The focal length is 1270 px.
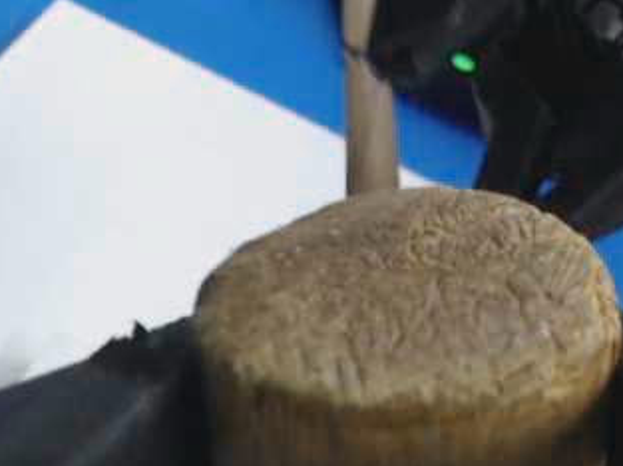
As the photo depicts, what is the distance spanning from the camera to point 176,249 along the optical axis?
20.10 inches

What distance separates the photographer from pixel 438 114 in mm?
659

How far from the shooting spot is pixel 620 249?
0.64 m

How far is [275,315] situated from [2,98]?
1.438ft

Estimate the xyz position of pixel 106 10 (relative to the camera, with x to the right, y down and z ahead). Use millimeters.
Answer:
(-96, -104, 617)

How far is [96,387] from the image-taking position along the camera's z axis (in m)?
0.12

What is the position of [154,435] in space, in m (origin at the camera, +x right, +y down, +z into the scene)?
(-0.014, 0.019, 0.118)

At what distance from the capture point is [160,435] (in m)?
0.12

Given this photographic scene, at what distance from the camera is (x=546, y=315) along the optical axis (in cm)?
12.0

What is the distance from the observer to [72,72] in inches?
22.41

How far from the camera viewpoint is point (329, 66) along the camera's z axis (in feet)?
2.15

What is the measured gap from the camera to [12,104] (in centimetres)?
53.9

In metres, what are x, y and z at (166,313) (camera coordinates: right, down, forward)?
(-0.054, 0.030, 0.483)

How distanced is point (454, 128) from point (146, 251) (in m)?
0.21

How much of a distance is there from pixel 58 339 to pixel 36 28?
0.657 feet
